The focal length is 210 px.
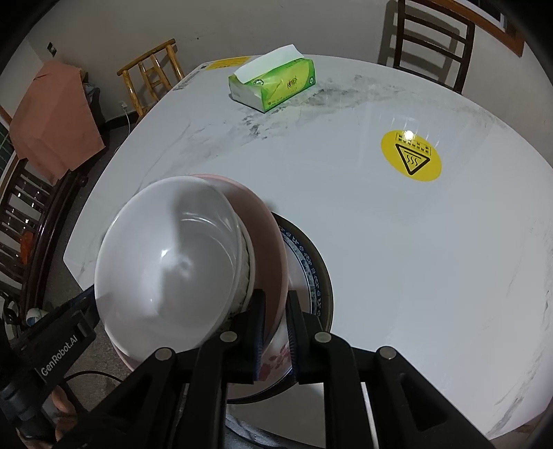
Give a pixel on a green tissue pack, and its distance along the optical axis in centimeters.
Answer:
[276,82], 27.0 centimeters

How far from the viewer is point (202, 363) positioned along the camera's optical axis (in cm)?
6.0

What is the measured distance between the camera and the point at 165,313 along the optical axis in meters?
0.14

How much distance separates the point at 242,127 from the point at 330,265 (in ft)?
0.82

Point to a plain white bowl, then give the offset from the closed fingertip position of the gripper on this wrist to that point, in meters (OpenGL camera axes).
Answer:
(166, 262), offset (-0.084, 0.018, -0.020)

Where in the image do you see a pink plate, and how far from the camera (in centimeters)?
(270,221), 12.4 centimeters

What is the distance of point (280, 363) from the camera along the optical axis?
153mm

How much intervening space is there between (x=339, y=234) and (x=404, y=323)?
117 millimetres

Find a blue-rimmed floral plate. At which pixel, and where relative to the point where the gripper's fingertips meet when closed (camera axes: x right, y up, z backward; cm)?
(311, 266), offset (3.2, 1.3, -5.4)

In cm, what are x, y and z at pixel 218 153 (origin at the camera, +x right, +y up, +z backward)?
(-8.2, 12.8, -29.2)

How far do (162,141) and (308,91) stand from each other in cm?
29.3

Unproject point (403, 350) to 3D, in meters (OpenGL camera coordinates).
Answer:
(0.129, -0.110, -0.159)

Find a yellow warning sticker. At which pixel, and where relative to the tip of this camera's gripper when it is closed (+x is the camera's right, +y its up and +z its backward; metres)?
(411,155), offset (0.191, 0.152, -0.104)

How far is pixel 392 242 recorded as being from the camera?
0.20 meters

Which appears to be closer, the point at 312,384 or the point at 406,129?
the point at 312,384

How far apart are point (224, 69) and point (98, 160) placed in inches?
77.44

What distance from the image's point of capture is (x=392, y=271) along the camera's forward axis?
190 millimetres

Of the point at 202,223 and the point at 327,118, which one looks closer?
the point at 202,223

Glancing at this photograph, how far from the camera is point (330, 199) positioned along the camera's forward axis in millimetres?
231

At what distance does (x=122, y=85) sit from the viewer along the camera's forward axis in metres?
1.12

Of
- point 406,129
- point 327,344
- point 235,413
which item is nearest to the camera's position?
point 327,344

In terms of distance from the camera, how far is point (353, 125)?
0.27 metres
